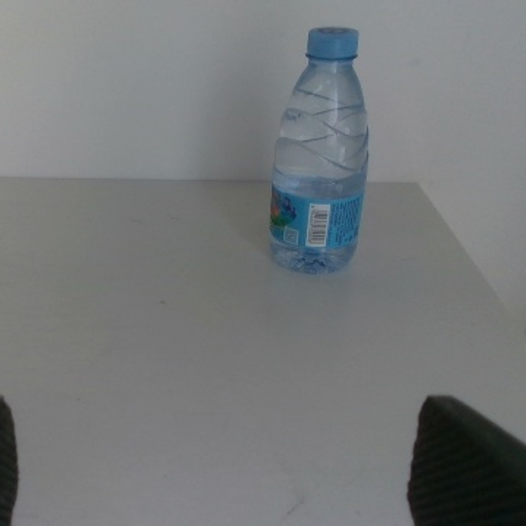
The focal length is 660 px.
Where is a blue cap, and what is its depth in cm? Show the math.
Location: (330, 44)
Opposite edges: (307, 43), (357, 43)
Span in the image = 357 − 307 = 50 px
True span ≈ 3.1 cm
Distance from the camera = focal length × true span / span in the image = 660 × 3.1 / 50 = 40.9 cm
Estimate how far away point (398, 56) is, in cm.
58.6
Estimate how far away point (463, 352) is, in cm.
40.8
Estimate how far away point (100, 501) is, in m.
0.304
